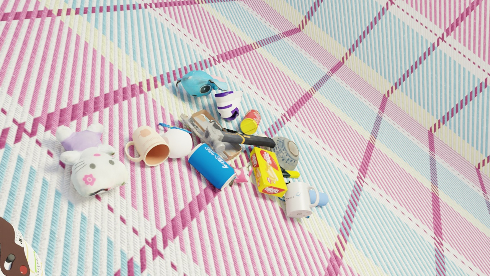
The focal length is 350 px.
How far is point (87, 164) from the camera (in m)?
0.830
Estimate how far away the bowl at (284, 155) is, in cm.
137.2
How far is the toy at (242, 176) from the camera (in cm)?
115.2
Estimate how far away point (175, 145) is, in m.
1.045
